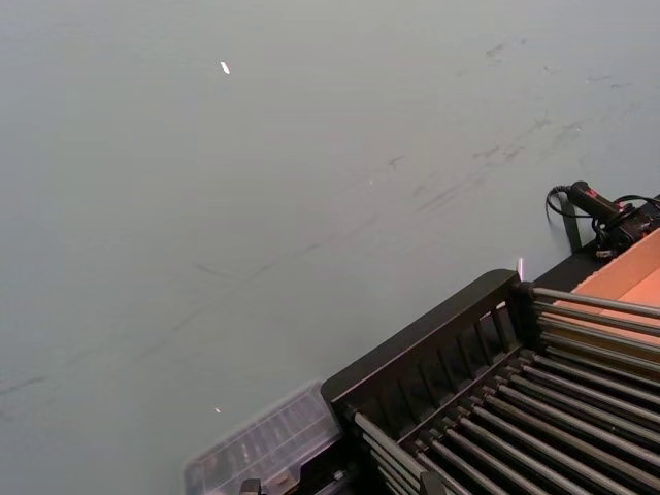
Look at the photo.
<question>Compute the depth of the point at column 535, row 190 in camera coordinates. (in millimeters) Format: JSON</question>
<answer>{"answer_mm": 533}</answer>
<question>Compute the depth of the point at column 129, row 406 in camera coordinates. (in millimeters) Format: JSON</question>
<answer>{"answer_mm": 390}</answer>
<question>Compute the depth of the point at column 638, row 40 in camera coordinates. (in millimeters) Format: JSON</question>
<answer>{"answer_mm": 550}</answer>
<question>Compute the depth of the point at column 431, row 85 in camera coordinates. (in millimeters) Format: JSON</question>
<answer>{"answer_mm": 430}</answer>
